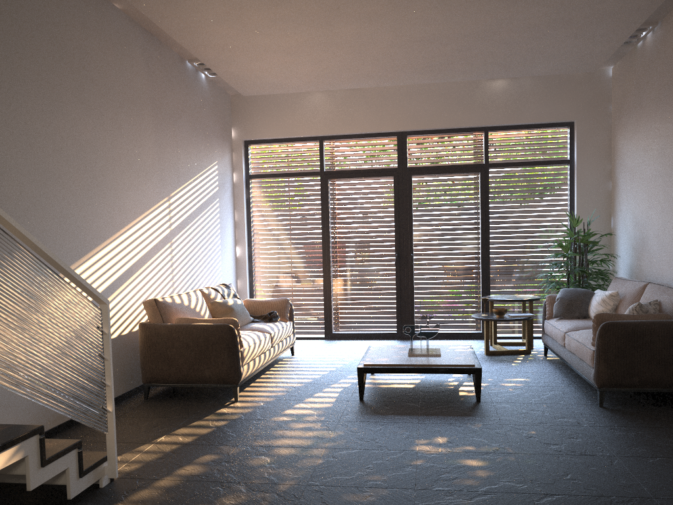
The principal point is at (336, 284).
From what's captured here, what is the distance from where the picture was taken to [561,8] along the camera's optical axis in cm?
526

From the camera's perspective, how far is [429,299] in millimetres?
8252

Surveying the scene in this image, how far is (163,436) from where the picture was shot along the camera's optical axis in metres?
4.19

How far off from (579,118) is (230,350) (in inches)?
219

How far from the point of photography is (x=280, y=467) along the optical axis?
3530mm

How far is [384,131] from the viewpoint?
26.3 ft

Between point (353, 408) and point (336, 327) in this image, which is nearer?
point (353, 408)

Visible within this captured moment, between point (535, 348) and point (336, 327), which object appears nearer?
point (535, 348)

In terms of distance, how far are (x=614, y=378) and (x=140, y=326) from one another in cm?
399

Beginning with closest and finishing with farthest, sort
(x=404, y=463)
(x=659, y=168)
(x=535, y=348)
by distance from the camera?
1. (x=404, y=463)
2. (x=659, y=168)
3. (x=535, y=348)

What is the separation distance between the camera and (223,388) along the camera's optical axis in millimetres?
5581

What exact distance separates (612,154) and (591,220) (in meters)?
0.88

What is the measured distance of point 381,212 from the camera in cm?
827

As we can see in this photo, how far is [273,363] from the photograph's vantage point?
267 inches

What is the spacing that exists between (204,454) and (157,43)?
14.4 feet

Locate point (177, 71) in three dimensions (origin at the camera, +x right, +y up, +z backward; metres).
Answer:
(-1.79, 2.39, -6.52)

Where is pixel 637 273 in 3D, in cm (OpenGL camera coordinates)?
(349, 13, -675)

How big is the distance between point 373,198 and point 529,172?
2.15m

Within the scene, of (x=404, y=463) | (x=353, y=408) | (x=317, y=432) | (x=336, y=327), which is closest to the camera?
(x=404, y=463)

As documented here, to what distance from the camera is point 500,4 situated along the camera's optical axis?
5.14 meters

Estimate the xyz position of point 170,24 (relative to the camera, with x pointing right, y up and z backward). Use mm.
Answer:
(-1531, 2403, -5369)

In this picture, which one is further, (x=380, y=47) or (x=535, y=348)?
(x=535, y=348)

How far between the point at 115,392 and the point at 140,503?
7.40 feet
